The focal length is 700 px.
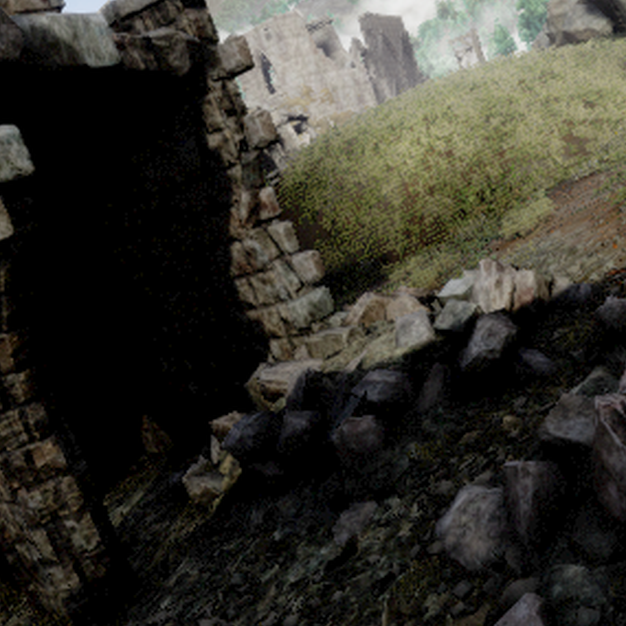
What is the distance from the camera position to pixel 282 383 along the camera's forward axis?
289 inches

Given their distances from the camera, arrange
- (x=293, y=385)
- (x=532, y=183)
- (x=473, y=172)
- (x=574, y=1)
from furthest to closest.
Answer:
1. (x=574, y=1)
2. (x=473, y=172)
3. (x=532, y=183)
4. (x=293, y=385)

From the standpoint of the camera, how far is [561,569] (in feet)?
11.1

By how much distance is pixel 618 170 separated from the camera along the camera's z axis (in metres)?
9.76

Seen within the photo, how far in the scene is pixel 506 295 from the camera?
20.9 feet

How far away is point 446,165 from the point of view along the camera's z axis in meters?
13.7

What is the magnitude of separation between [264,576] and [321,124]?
41.9 m

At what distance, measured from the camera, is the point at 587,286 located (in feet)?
20.0

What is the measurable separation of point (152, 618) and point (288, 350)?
11.6 ft

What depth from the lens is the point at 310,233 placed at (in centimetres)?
1749

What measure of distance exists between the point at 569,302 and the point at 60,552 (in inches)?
190

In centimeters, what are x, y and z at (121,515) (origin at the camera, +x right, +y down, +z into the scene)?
(-221, 241, 929)

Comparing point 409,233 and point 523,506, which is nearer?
point 523,506

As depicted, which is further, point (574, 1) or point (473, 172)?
point (574, 1)

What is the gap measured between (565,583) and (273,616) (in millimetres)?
2098

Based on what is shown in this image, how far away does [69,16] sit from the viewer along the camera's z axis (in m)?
6.04

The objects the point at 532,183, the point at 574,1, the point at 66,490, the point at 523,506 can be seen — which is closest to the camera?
the point at 523,506

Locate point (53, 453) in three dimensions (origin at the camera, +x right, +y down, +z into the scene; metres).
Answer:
(-2.01, 1.10, 6.23)

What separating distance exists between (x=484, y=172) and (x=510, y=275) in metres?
7.46

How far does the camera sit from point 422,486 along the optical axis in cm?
497

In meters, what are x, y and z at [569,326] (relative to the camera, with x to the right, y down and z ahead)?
(2.26, 0.11, 5.86)

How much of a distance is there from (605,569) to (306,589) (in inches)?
86.4

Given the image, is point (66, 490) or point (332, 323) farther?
point (332, 323)
